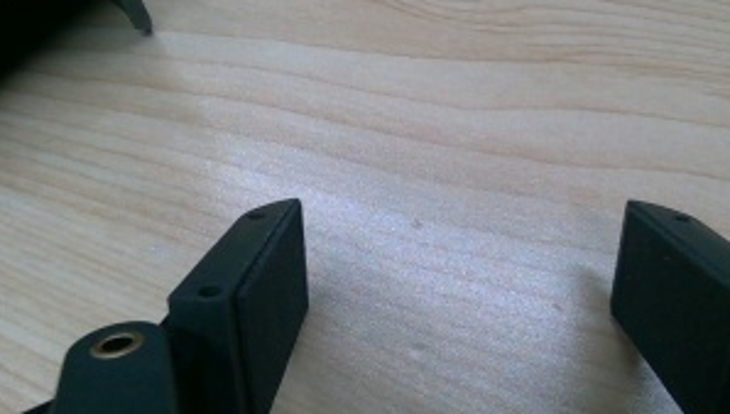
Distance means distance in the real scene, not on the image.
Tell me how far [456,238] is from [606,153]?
0.137 feet

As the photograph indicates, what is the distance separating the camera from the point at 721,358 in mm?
63

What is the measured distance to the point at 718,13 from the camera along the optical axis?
0.139 metres

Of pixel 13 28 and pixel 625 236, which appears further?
pixel 13 28

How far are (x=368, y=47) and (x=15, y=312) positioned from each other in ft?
0.322

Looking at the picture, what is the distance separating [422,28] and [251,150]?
0.057 meters

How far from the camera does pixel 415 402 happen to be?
0.095 metres

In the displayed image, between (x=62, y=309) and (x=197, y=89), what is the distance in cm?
5.9

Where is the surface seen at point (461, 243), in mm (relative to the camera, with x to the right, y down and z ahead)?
(20, 8, 110)

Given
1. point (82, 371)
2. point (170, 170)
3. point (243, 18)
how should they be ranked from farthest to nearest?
point (243, 18) > point (170, 170) > point (82, 371)

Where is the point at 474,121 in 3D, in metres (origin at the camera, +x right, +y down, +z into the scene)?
(0.026, -0.020, 0.126)

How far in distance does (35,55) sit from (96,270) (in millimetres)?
70

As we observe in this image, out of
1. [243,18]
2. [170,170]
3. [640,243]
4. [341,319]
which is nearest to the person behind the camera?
[640,243]

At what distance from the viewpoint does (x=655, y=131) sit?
0.395 ft

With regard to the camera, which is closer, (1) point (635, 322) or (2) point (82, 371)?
(2) point (82, 371)

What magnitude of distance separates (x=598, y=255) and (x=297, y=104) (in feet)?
0.257

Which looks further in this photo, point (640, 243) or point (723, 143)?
point (723, 143)

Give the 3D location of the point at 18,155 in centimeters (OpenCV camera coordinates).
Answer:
(-8.0, -1.2, 13.2)

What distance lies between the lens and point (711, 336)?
2.54 inches

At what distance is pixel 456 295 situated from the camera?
4.10 inches

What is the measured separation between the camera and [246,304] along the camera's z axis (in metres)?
0.065

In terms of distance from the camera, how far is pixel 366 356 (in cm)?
10.0

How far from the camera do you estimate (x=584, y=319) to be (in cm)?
9.9
